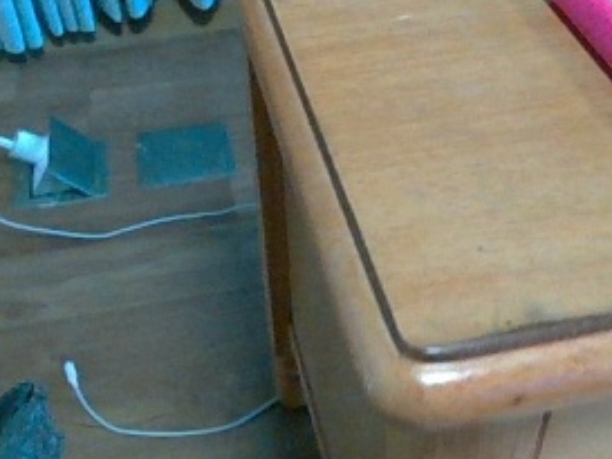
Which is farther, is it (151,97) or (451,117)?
(151,97)

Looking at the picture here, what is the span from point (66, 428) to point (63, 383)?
2.23 inches

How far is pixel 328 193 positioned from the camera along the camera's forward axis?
0.284 m

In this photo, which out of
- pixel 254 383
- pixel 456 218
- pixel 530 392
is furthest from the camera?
pixel 254 383

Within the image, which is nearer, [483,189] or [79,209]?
[483,189]

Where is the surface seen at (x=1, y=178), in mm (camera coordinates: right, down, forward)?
(-392, -66, 1162)

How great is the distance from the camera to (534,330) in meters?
0.232

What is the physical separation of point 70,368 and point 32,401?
863 millimetres

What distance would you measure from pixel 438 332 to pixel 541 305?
0.030 meters

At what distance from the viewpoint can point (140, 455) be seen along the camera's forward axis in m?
0.834

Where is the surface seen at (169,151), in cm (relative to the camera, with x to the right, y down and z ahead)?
(-18.2, -10.4, 120.3)

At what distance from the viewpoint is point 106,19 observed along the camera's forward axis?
4.882ft

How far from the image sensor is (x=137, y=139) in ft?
4.037

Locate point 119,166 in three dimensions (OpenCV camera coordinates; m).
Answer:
(-0.243, -0.082, 1.179)

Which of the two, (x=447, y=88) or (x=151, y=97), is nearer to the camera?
(x=447, y=88)

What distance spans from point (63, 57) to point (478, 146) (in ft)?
3.987

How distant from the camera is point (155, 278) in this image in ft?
3.332

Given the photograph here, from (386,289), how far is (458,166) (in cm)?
6.2

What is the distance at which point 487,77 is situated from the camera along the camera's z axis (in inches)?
12.92

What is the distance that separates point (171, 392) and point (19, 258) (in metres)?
0.285

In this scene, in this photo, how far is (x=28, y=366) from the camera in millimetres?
924

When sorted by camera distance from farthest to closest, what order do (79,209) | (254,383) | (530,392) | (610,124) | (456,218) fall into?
(79,209) → (254,383) → (610,124) → (456,218) → (530,392)

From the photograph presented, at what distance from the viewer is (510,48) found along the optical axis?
1.126ft
